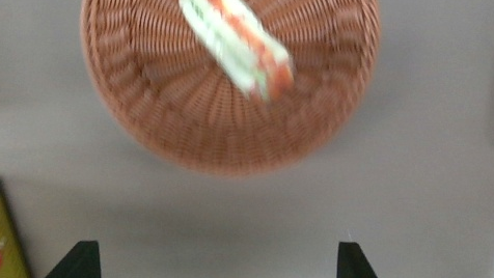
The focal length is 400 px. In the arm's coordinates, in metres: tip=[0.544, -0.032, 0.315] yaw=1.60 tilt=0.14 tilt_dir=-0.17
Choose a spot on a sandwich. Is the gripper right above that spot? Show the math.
Sandwich: at (234, 33)
Going straight down, the gripper lands at: (246, 81)
Offset right in the image ≈ -0.007 m
Offset up in the image ≈ 0.064 m
Image right, in the arm's axes = (cos(yaw), sin(yaw)) = (cos(1.60), sin(1.60)) = (-0.029, 1.000)
Image up, in the arm's axes = (-sin(yaw), cos(yaw)) = (-1.000, -0.029)
Move = offset right × image right + offset up × image up = -0.007 × (-0.029, 1.000) + 0.064 × (-1.000, -0.029) = (-0.064, -0.009) m
New position = tip + move = (0.544, -0.032) + (-0.064, -0.009) = (0.480, -0.041) m
Length of the move = √((-0.064)² + (-0.009)²) = 0.065 m
Lined up (within 0.02 m)? 0.065 ≥ 0.02, so no
